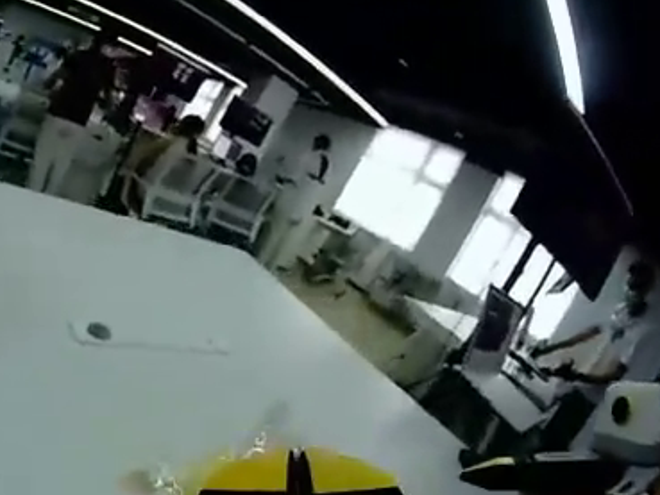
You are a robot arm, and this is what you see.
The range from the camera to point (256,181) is 3.33 m.
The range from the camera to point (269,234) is 3.87 m.
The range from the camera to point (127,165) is 2.78 m.
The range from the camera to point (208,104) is 6.11 m.
